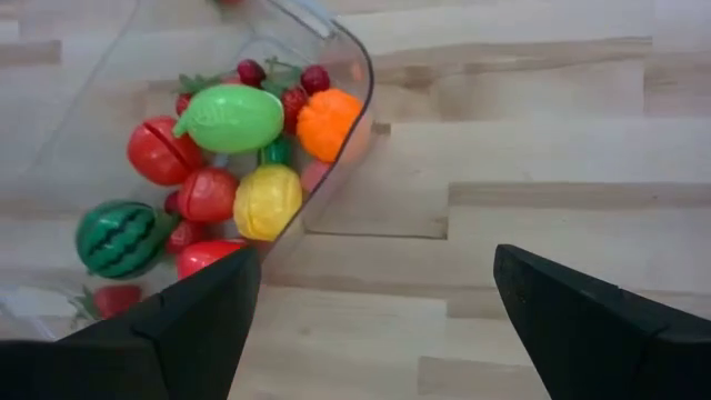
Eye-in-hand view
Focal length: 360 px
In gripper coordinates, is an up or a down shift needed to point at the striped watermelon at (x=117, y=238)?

down

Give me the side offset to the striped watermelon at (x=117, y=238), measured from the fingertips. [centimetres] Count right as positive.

-18.3

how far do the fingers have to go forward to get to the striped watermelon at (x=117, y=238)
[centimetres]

13.8

